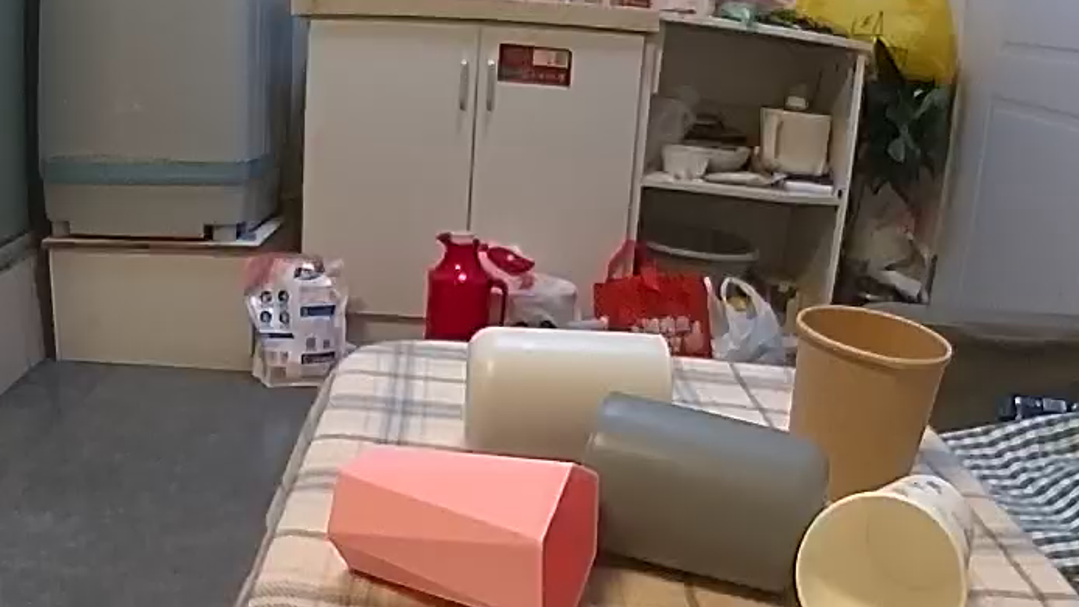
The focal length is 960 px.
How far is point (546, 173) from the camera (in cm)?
192.9
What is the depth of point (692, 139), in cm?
209.3
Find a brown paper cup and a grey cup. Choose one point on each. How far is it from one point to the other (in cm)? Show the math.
Brown paper cup: at (865, 383), depth ≈ 45.0 cm
Grey cup: at (701, 495), depth ≈ 38.4 cm
Offset across the image ≈ 11.8 cm
Depth offset = 45.0 − 38.4 = 6.6 cm
Total distance = √(offset across the image² + depth offset²) = √(11.8² + 6.6²) = 13.5 cm
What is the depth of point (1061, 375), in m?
1.052
